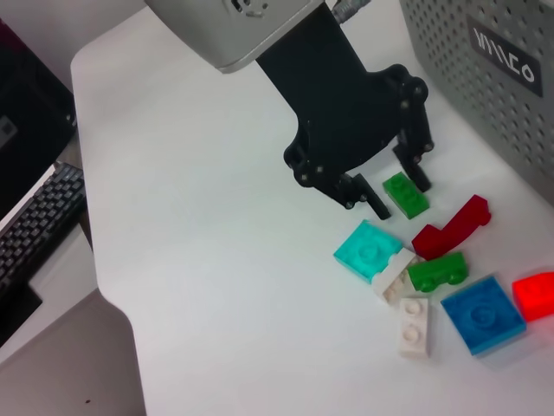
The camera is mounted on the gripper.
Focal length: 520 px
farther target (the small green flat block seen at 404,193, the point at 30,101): The point at 30,101
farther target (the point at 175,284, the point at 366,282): The point at 175,284
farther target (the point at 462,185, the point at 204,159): The point at 204,159
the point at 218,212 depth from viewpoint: 17 in
